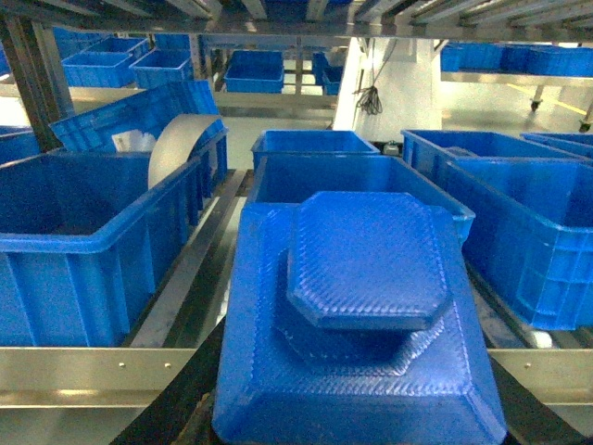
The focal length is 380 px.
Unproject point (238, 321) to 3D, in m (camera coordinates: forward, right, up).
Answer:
(0.062, -0.011, -0.015)

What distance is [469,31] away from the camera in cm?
108.9

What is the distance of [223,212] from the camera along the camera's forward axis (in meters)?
0.927

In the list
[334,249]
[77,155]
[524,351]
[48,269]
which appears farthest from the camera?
[77,155]

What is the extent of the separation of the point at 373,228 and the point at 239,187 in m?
1.103

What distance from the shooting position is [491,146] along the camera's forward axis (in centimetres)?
132.1

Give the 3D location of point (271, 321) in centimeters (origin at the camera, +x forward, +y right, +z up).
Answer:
(6.2, -0.6, -1.5)

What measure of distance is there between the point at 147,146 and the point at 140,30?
33.6 cm

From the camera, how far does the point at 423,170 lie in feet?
3.607

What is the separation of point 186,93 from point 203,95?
17.5 cm

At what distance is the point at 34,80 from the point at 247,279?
1.198 meters

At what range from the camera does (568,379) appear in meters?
0.513

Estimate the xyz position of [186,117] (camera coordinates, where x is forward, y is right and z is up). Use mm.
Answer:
(853, -270, 264)

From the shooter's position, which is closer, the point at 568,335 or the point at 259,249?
the point at 259,249

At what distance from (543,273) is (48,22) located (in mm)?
1153

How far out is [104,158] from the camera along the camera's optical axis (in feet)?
2.739

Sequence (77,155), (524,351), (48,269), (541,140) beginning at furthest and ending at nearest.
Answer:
(541,140), (77,155), (524,351), (48,269)

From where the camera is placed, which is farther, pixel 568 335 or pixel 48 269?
pixel 568 335

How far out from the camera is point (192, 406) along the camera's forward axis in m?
0.063

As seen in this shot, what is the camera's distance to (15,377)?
1.527 ft

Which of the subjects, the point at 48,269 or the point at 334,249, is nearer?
the point at 334,249

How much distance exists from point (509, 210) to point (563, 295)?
14.6 centimetres

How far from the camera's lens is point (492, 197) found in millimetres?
643
